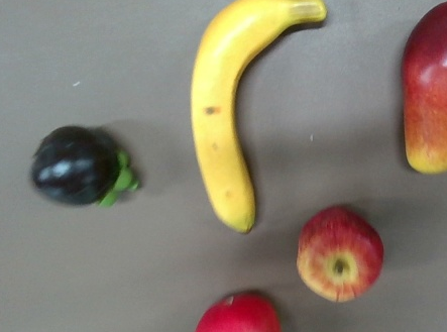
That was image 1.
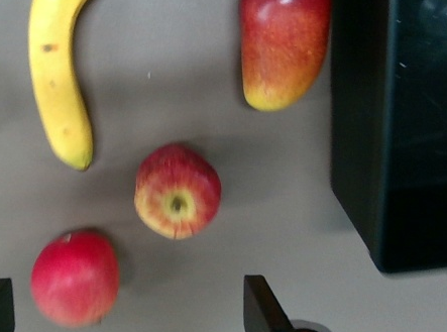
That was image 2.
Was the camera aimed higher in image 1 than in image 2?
yes
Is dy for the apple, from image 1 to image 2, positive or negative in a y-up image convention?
positive
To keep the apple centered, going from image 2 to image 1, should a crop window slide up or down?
down
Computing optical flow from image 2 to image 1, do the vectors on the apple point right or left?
right
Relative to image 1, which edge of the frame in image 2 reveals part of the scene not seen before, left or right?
right
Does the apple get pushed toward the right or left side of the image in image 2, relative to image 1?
left
